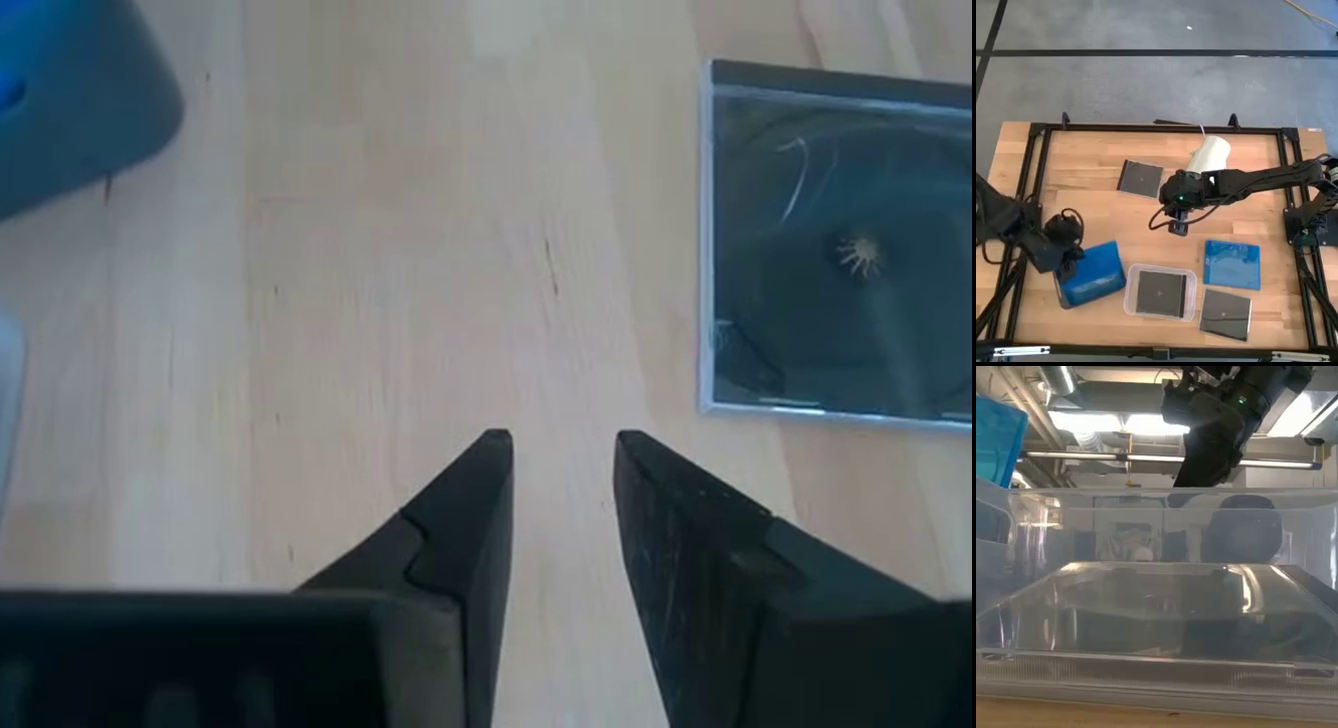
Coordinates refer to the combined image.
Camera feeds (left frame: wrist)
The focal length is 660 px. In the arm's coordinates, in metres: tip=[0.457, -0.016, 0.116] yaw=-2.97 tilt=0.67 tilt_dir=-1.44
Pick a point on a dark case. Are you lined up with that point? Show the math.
Dark case: at (867, 255)
Going straight down, the gripper lands at: (516, 529)
Error right in the image ≈ 0.135 m
Error up in the image ≈ 0.102 m
Image right, in the arm's axes = (cos(yaw), sin(yaw)) = (cos(-2.97), sin(-2.97)) = (-0.985, -0.171)
Image up, in the arm's axes = (-sin(yaw), cos(yaw)) = (0.171, -0.985)
Move = error right · image right + error up · image up = 0.135 · (-0.985, -0.171) + 0.102 · (0.171, -0.985) = (-0.116, -0.124) m
New position = tip + move = (0.457, -0.016) + (-0.116, -0.124) = (0.341, -0.140) m
Length of the move = √((-0.116)² + (-0.124)²) = 0.170 m
Lined up (within 0.02 m)? 0.170 ≥ 0.02, so no
